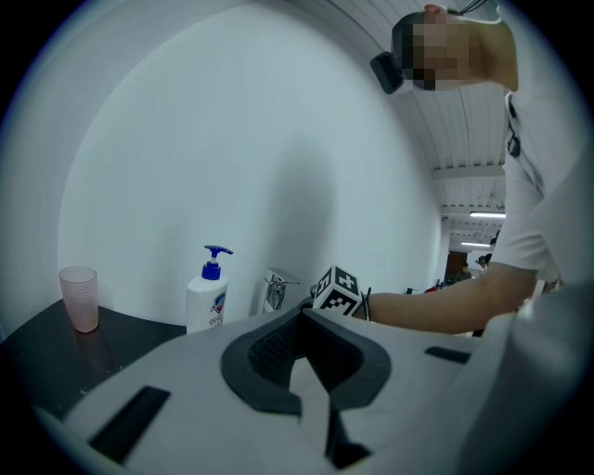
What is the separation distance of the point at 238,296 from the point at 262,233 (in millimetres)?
168

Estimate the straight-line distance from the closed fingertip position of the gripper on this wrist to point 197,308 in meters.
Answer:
0.18

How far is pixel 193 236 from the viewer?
10.08 inches

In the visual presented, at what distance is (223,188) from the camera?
0.919 feet

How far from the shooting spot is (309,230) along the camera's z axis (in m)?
0.41

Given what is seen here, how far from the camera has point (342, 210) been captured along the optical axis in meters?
0.48

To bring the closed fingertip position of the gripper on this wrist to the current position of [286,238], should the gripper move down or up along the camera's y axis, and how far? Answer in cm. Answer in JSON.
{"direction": "up", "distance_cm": 5.0}

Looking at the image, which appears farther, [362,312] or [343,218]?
[343,218]

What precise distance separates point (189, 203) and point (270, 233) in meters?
0.20

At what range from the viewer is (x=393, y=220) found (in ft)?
2.40

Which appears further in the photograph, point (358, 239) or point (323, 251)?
point (358, 239)

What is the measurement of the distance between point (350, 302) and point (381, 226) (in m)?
0.58

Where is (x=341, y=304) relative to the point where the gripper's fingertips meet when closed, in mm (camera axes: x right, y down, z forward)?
(62, 59, 105)

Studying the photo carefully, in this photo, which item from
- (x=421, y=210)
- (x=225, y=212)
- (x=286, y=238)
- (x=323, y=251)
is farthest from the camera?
(x=421, y=210)

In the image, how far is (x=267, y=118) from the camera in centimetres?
31.1

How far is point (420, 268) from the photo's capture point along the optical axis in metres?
1.26

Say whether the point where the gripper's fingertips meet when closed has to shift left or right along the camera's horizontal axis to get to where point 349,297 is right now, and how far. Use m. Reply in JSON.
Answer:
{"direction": "right", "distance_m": 0.075}

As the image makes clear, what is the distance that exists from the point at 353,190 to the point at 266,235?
1.234ft

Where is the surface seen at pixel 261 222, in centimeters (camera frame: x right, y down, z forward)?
(-9.2, -3.8, 33.4)

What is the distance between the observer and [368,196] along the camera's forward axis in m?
0.57

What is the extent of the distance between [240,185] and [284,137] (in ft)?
0.62

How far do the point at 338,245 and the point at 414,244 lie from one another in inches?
40.13

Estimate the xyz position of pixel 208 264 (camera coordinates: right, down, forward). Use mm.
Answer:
(-147, 44, 202)

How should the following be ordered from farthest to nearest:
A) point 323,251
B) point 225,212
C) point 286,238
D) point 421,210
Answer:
point 421,210
point 323,251
point 286,238
point 225,212

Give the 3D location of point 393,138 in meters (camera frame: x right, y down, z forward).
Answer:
(0.660, -0.688, 0.741)

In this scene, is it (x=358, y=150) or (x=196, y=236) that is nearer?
(x=196, y=236)

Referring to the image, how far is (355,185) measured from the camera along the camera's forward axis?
1.677 feet
